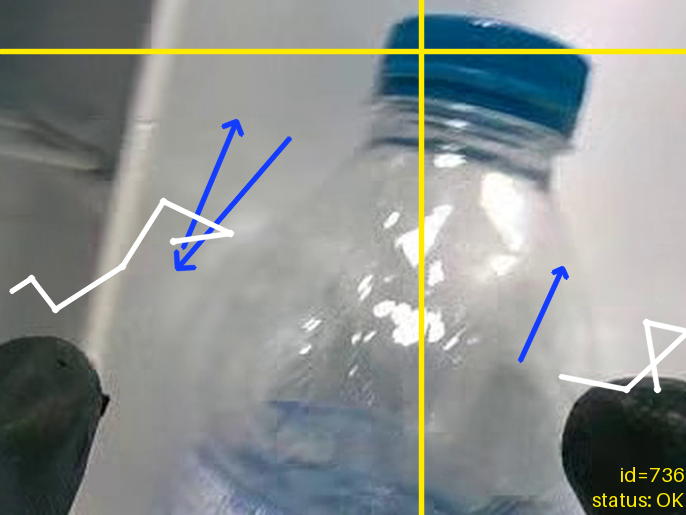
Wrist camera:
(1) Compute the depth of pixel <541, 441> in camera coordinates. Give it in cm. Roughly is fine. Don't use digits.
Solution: ten centimetres
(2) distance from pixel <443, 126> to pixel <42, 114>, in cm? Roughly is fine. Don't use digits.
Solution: thirty-three centimetres
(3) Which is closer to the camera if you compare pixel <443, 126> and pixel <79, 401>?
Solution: pixel <79, 401>
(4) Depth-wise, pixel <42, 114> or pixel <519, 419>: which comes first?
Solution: pixel <519, 419>
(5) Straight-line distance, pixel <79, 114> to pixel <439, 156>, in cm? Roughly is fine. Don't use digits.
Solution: twenty-eight centimetres
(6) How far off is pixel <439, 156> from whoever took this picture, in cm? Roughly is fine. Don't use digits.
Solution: eleven centimetres
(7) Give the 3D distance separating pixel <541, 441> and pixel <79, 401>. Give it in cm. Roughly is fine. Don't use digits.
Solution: six centimetres
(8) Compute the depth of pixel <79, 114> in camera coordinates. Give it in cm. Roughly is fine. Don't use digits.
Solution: thirty-six centimetres
